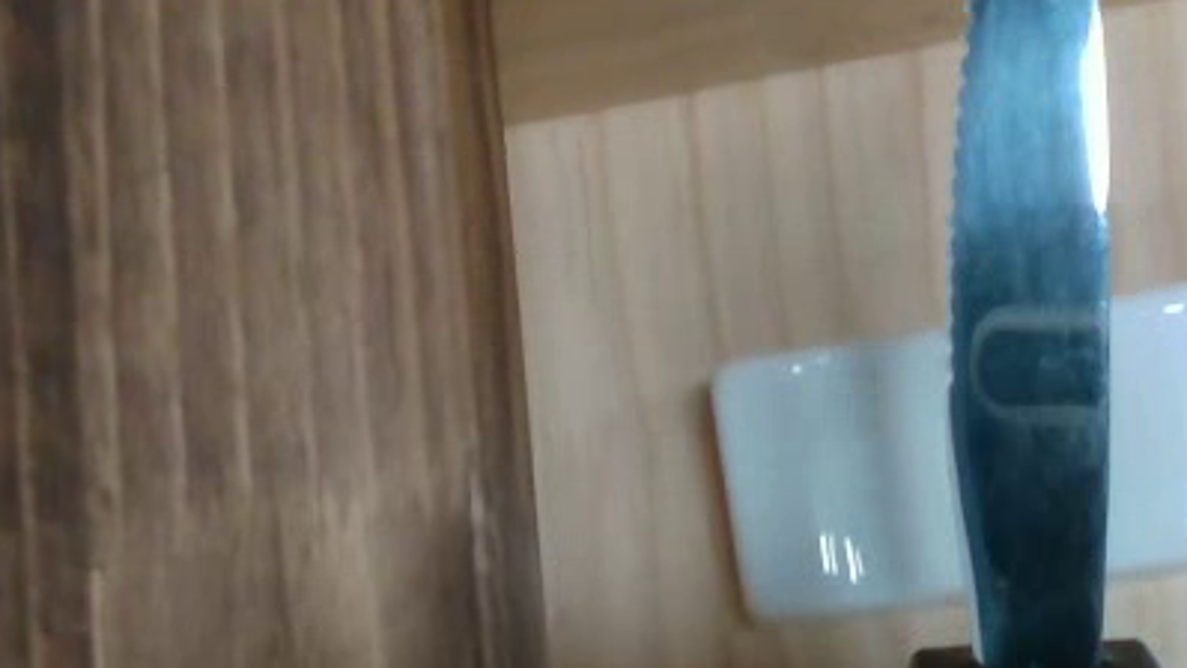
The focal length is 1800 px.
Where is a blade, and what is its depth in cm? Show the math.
Position in the image: (1030, 162)
Opposite edges: (952, 256), (1107, 256)
Size in pixels = 1107 - 952 = 155 px
Actual size: about 1.5 cm
Distance from the camera = focal length * actual size / size in pixels = 1800 * 1.5 / 155 = 17.4 cm
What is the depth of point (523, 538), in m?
0.208
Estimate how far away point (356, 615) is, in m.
0.202
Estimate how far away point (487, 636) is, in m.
0.198
